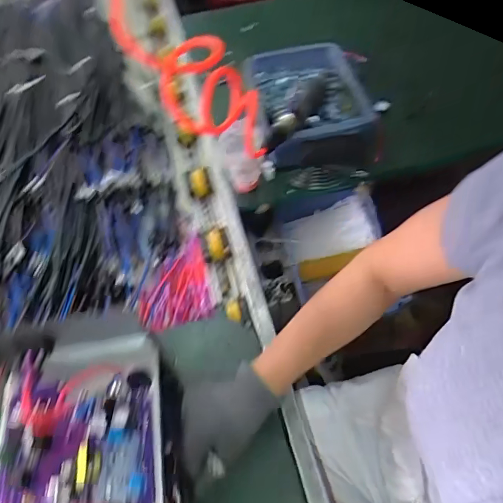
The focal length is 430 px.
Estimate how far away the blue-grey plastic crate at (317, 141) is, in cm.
74.6
